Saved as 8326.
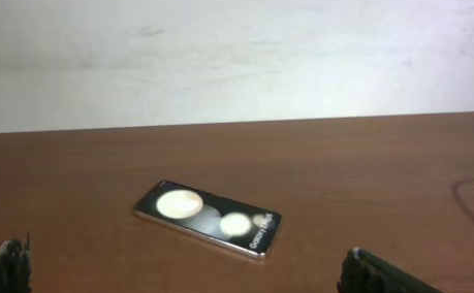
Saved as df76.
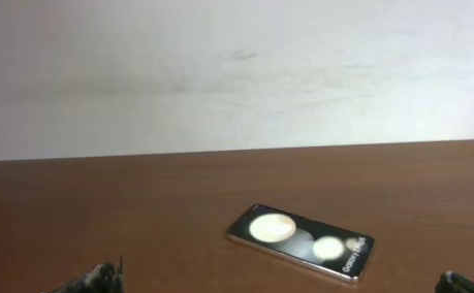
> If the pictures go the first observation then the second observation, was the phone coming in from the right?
No
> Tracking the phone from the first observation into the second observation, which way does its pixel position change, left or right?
Right
